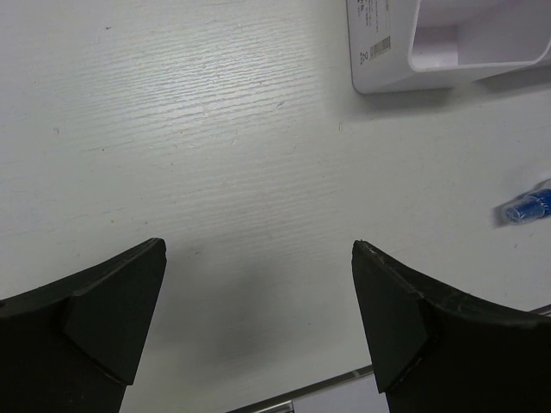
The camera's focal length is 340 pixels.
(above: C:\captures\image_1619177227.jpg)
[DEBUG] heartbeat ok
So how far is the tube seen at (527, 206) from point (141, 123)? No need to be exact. It comes to 31 cm.
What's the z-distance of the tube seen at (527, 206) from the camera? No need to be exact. Estimated at 28 cm.
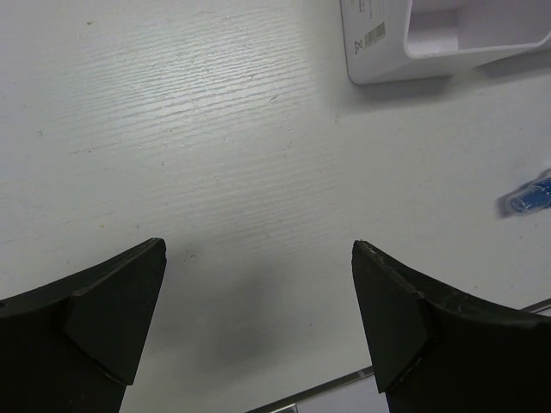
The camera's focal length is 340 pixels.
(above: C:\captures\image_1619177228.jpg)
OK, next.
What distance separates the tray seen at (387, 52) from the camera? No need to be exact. The tray seen at (387, 52) sits about 19 cm away.
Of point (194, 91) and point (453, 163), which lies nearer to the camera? The nearer one is point (194, 91).
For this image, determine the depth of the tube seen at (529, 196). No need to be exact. Close to 27 cm.
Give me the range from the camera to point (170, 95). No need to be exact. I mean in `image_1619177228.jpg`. Estimated at 22 cm.
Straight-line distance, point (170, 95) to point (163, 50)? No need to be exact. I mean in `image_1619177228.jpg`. Roughly 3 cm.
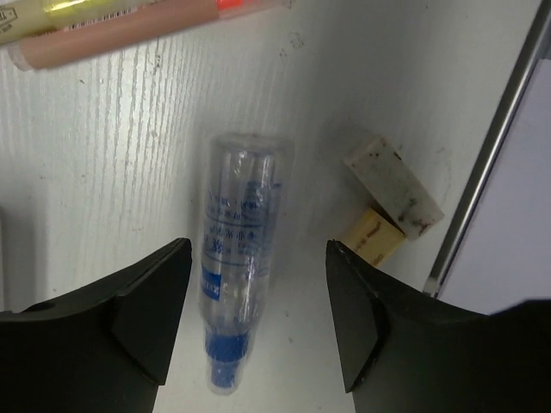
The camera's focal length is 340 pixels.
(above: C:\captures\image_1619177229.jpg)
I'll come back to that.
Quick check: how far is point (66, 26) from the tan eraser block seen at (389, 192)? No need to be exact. My estimate is 15 cm.
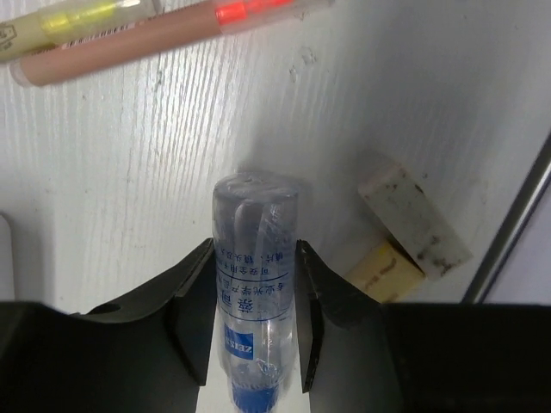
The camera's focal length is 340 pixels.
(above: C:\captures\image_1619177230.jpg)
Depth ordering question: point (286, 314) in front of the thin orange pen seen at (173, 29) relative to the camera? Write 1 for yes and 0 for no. 0
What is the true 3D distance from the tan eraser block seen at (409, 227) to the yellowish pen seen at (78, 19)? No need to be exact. About 15 cm.
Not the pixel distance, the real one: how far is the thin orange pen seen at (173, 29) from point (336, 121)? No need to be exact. ~7 cm
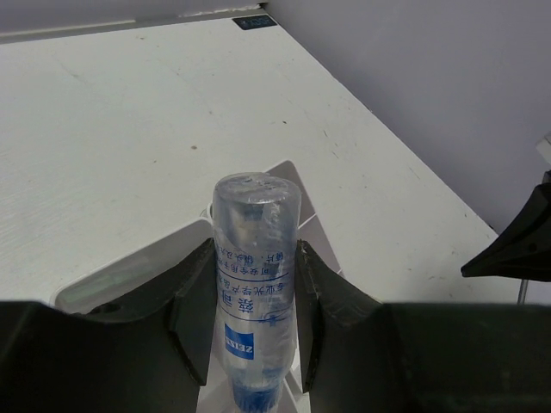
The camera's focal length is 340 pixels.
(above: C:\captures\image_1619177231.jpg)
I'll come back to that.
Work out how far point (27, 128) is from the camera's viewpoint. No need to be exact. Roughly 34 cm from the viewpoint.
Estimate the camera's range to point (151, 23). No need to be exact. 52 cm, roughly.
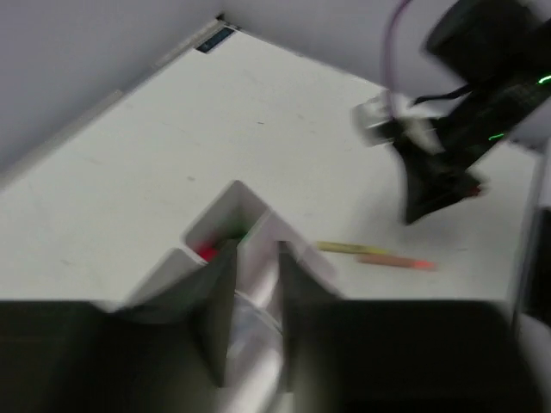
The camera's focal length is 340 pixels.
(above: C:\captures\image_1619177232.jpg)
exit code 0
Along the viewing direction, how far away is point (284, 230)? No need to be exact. Depth: 38 cm.
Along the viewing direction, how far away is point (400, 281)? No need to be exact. It's roughly 45 cm from the lens.
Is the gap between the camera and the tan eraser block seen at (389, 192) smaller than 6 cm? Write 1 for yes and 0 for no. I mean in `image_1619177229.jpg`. 0
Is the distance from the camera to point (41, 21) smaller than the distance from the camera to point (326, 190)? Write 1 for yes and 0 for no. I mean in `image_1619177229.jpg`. 1
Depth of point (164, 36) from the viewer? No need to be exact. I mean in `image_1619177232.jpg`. Roughly 68 cm.
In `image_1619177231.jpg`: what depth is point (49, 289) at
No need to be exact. Maybe 27 cm.
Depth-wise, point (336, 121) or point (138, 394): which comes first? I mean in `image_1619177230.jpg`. Point (138, 394) is closer to the camera.
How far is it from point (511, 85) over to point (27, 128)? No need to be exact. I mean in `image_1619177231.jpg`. About 70 cm apart.
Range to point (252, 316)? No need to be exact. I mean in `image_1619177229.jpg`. The depth is 16 cm.
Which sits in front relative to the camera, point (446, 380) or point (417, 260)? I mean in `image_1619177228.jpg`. It looks like point (446, 380) is nearer.
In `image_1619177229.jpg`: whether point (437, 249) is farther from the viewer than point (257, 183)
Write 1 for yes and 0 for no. 1
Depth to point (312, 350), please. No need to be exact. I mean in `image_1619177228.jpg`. 27 cm, roughly.
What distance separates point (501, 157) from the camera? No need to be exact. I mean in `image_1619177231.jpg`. The depth is 62 cm.
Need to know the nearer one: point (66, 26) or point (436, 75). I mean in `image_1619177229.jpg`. Point (66, 26).
